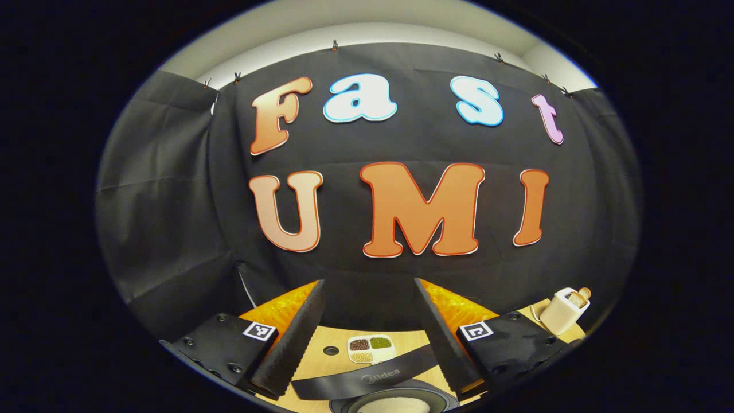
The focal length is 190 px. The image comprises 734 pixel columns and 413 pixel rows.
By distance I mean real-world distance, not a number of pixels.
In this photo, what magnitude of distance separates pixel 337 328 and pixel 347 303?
0.19 meters

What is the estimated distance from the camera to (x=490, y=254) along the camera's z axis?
0.49m

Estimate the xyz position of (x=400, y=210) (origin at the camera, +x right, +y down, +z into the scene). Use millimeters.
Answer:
(94, 5, 508)

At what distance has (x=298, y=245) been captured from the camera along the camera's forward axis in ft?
1.98

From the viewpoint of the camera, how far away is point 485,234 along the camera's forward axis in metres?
0.49

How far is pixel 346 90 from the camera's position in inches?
19.52

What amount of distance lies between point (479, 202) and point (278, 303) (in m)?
0.56

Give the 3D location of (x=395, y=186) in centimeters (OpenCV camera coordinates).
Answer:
(8.0, -7.3, 50.0)

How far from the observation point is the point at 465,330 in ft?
0.20

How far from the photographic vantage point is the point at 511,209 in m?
0.46

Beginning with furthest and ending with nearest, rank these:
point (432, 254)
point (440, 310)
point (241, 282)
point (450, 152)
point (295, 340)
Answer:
point (241, 282) > point (432, 254) > point (450, 152) > point (440, 310) > point (295, 340)

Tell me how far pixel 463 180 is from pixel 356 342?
2.417 feet

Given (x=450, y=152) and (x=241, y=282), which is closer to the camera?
(x=450, y=152)

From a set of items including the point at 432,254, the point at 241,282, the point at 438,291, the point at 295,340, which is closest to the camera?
the point at 295,340

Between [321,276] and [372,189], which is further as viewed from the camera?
[321,276]

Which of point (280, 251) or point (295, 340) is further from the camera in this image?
point (280, 251)

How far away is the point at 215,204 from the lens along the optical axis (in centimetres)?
61.4

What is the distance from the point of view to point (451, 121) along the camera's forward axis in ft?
1.51

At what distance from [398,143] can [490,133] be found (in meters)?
0.32

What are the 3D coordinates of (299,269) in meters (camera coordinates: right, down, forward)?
(-0.255, 0.257, 0.626)

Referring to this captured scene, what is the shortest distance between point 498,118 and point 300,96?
706mm

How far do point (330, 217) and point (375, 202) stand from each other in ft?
0.50

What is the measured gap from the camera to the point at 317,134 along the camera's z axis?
1.721ft
